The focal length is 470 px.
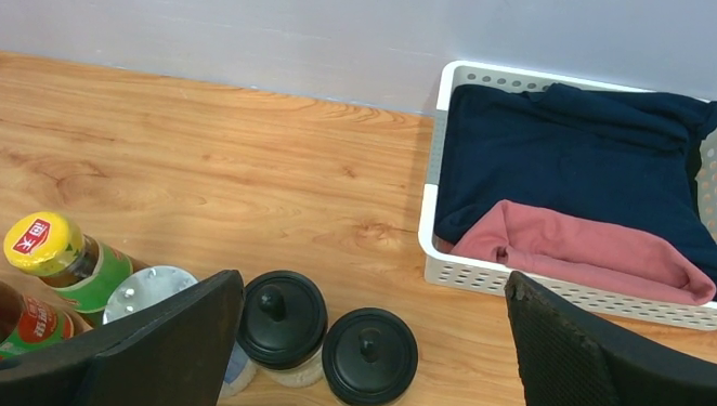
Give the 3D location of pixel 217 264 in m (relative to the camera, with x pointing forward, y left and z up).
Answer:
(0.439, 0.130, -0.058)

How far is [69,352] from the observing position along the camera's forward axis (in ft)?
0.28

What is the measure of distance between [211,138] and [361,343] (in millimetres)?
312

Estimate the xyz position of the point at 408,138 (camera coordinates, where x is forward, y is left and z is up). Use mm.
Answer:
(507, -56, 70)

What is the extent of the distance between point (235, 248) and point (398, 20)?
25.8cm

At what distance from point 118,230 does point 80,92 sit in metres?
0.19

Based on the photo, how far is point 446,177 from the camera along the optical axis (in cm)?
41.5

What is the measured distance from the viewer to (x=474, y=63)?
1.459 feet

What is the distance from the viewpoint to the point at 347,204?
0.47 m

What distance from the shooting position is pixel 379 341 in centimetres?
29.0

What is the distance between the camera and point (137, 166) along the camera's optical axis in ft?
1.61

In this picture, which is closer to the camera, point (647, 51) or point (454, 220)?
point (454, 220)

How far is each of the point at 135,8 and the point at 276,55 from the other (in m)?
0.14

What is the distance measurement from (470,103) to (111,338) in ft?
1.36

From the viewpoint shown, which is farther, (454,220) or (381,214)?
(381,214)

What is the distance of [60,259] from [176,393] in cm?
17.5

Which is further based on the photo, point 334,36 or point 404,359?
point 334,36

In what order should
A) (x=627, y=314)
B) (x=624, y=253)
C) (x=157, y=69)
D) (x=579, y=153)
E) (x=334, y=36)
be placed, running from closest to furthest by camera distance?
1. (x=624, y=253)
2. (x=627, y=314)
3. (x=579, y=153)
4. (x=334, y=36)
5. (x=157, y=69)

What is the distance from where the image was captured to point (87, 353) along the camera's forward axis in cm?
8.4

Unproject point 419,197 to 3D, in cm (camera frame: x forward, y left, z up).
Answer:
(47.1, -6.3, 0.5)

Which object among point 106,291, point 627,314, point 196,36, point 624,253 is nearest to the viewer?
point 106,291

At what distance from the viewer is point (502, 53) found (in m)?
0.43

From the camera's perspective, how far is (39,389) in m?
0.07
